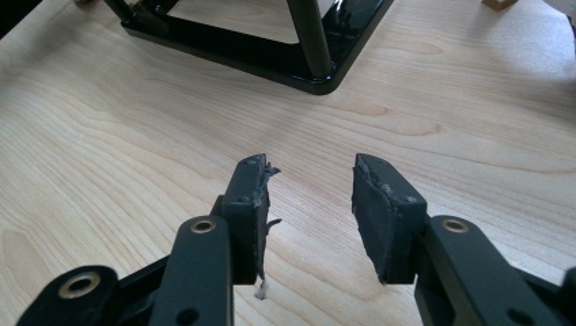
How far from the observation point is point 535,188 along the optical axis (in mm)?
147

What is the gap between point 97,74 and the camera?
1.035 feet

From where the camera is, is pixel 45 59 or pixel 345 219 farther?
pixel 45 59

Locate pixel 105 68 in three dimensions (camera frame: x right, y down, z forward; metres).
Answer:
(-0.196, -0.101, 0.315)

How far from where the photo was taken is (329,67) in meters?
0.199

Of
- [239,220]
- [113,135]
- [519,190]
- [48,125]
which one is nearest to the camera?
[239,220]

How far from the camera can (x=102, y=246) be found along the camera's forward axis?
211 mm

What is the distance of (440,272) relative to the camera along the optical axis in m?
0.062

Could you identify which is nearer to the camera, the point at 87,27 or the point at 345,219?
the point at 345,219

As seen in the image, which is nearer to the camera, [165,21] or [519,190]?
[519,190]

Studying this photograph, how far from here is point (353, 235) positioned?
0.163m

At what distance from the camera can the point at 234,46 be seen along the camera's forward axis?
0.820ft

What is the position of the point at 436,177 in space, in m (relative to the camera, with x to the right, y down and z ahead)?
(0.083, 0.008, 0.163)

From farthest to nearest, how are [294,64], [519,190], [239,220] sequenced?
[294,64] > [519,190] > [239,220]

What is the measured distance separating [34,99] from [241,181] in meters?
0.375

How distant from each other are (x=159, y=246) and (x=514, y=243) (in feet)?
0.663

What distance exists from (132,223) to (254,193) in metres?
0.172

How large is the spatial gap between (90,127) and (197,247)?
0.906 ft

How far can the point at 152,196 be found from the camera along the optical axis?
0.217m

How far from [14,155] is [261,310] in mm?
305

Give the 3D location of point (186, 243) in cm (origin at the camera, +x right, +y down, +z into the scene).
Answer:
(-2.2, 1.8, 6.4)

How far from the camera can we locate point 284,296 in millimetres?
159

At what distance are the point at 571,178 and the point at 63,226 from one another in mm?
331
